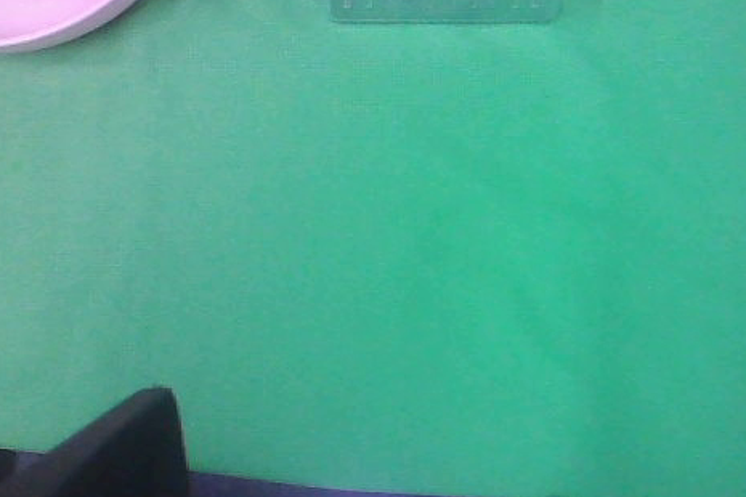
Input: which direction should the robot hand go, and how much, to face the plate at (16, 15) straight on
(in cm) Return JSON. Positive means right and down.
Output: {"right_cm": -21.7, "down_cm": -2.6}
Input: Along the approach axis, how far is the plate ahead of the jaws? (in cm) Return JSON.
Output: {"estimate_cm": 31.4}
